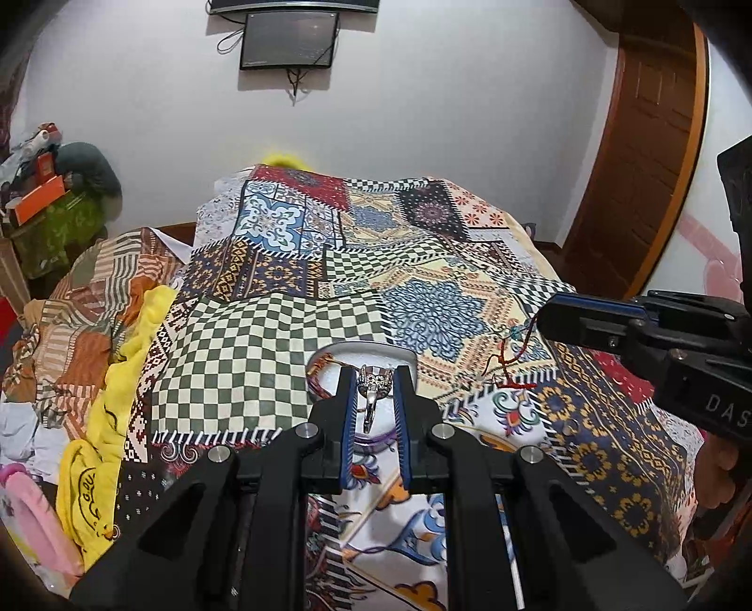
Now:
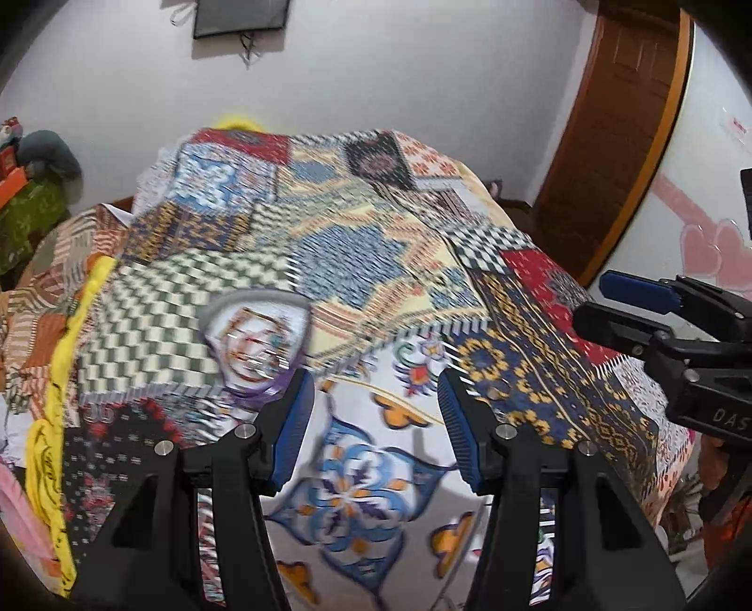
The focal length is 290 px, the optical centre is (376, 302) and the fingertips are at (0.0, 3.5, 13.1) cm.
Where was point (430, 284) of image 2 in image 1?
[510, 339]
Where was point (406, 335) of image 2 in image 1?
[499, 385]
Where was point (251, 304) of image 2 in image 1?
[354, 355]
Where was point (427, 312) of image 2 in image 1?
[512, 365]
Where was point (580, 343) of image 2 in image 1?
[624, 385]
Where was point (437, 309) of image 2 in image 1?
[519, 362]
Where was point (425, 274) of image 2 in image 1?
[504, 330]
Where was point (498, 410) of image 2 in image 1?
[572, 443]
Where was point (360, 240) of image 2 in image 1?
[441, 296]
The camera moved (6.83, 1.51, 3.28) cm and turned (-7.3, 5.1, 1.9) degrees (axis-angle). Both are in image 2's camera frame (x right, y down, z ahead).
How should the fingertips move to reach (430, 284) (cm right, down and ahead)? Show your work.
Same point in image 1: (510, 339)
Lens distortion: too large to triangulate
Depth ≈ 26.4 cm
Right of the camera = (x - centre x) * depth / focal length = (430 - 376) * 26.4 / 290 = 4.9 cm
Down from the camera = (y - centre y) * depth / focal length = (284 - 302) * 26.4 / 290 = -1.6 cm
From the fingertips = (right, down, depth) - fingertips = (4.9, -1.6, 26.4) - (0.0, 3.5, 13.1) = (4.9, -5.1, 13.3) cm
If I closed now, would that point be between the fingertips? no
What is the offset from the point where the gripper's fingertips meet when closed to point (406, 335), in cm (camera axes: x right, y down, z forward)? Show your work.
Same point in image 1: (499, 385)
Lens distortion: too large to triangulate
Depth ≈ 22.2 cm
Right of the camera = (x - centre x) * depth / focal length = (406 - 376) * 22.2 / 290 = 2.3 cm
Down from the camera = (y - centre y) * depth / focal length = (335 - 302) * 22.2 / 290 = 2.5 cm
From the fingertips = (right, down, depth) - fingertips = (2.3, 2.5, 22.2) - (0.0, 3.5, 13.1) = (2.3, -1.0, 9.1) cm
If I closed now, would that point be between the fingertips? no
